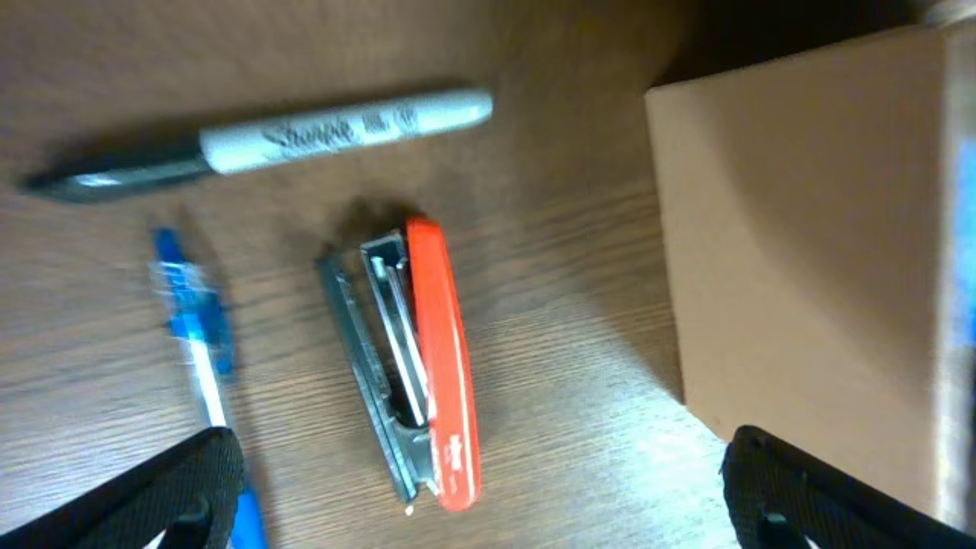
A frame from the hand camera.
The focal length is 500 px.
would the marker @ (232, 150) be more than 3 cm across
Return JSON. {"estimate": false}
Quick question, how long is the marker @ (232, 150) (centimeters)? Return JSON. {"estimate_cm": 14.0}
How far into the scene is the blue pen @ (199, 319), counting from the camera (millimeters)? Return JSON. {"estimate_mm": 157}
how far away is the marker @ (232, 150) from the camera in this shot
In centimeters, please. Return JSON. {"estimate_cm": 14.5}
